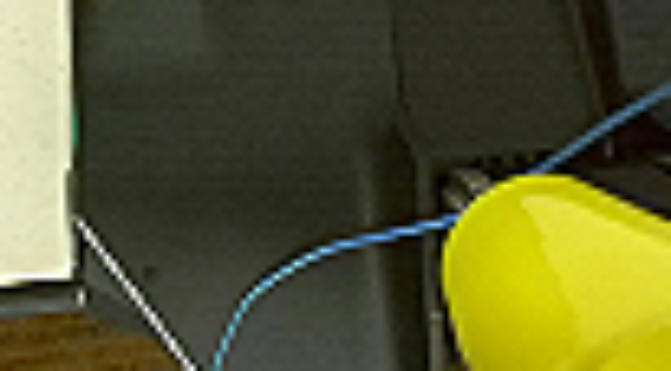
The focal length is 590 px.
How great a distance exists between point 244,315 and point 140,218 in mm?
92

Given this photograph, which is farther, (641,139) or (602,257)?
(641,139)

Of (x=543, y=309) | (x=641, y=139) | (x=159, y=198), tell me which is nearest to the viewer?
(x=543, y=309)

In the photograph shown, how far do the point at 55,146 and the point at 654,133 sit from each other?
0.610 metres

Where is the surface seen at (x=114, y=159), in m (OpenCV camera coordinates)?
(-0.144, -0.018, 0.396)

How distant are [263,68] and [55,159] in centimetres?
37.2

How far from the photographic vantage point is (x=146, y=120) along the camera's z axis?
0.402 m

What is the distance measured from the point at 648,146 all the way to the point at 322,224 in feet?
0.903

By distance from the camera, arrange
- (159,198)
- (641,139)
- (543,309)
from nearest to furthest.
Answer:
(543,309) < (159,198) < (641,139)

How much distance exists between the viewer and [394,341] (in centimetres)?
40.0

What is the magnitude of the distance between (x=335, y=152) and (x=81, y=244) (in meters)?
0.174

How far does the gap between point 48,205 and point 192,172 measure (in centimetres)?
35.7

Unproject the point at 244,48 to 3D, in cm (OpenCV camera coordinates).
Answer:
(-6.4, -9.7, 41.7)

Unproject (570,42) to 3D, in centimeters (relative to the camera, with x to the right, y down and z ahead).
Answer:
(20.6, -12.6, 50.0)

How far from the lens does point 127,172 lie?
15.59 inches

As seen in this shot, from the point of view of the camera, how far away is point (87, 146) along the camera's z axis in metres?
0.394

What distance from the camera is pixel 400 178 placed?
401mm

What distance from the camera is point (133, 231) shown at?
0.391 m

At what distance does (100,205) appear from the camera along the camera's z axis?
391 mm

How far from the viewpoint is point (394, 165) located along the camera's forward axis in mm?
407

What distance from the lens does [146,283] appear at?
38.7 centimetres

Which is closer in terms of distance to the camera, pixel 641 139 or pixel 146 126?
pixel 146 126

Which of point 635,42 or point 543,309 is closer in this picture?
point 543,309
